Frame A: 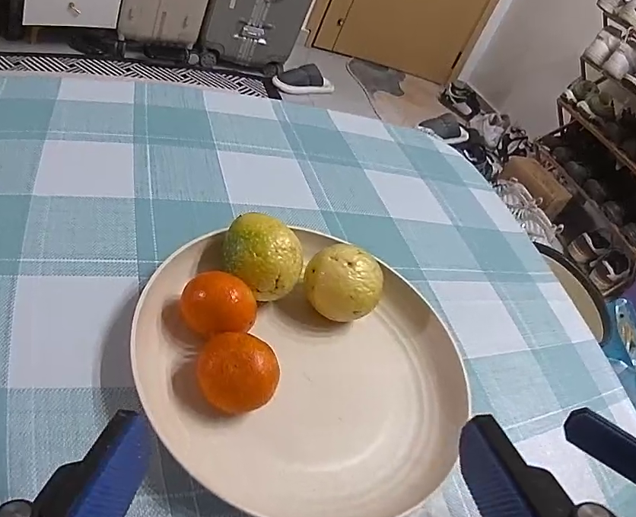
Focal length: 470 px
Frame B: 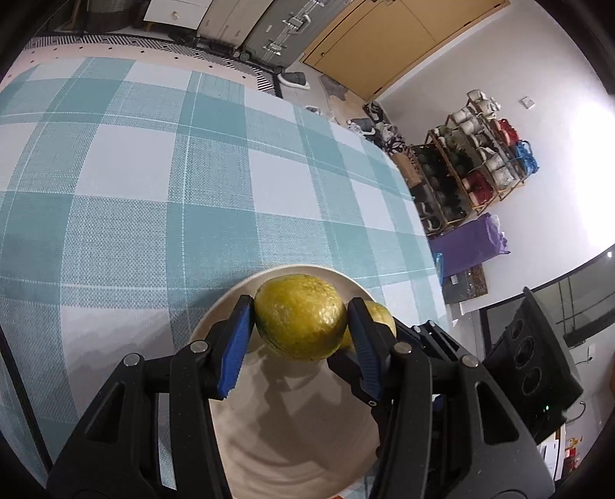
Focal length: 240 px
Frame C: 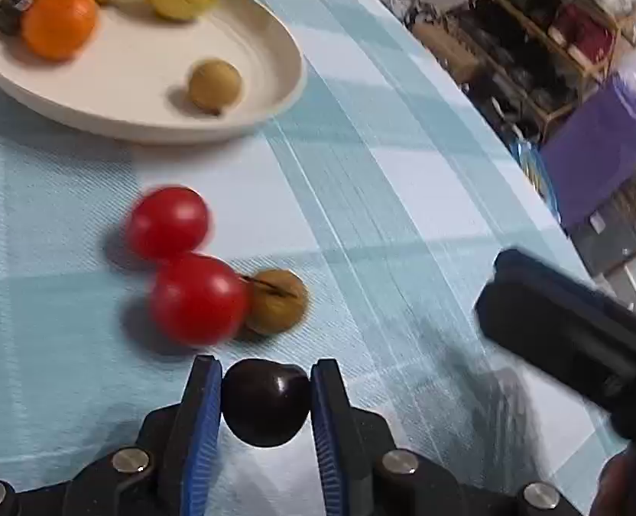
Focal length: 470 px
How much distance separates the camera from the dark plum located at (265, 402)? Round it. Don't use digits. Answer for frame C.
Eleven centimetres.
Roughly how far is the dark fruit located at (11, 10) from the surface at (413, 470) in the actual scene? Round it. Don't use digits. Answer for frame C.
Twenty-eight centimetres.
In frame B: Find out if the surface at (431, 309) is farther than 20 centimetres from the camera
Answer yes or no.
Yes.
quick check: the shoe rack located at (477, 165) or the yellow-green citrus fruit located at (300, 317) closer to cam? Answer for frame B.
The yellow-green citrus fruit.
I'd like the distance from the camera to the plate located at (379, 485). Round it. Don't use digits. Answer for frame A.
Twenty-five centimetres.
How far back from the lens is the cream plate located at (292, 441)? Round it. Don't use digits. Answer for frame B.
Fifteen centimetres.
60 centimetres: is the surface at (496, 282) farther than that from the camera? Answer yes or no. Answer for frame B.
Yes.
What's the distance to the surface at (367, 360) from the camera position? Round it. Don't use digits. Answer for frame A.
Thirty-two centimetres.
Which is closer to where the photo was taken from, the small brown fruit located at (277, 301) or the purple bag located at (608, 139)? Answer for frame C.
The small brown fruit.
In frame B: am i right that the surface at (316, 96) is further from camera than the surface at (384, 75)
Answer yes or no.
No.
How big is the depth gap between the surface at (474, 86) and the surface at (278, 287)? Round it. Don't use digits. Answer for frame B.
One hundred thirty-six centimetres.
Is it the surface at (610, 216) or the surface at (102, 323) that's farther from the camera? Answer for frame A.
The surface at (610, 216).
